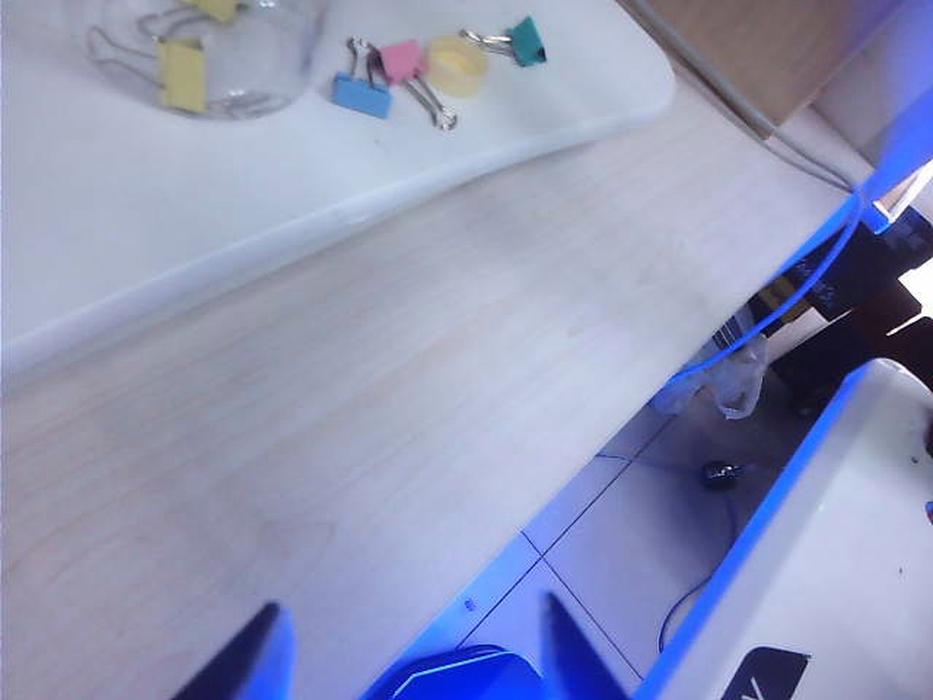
If a tool sweeps the pink clip seen at (403, 61) leftward in the camera image, does the pink clip seen at (403, 61) get closer to the yellow clip seen at (182, 69)?

yes

If a scanner bar swept this photo starting at its right side, which would it pass over later, the blue clip seen at (354, 94) or the yellow clip seen at (182, 69)?

the yellow clip

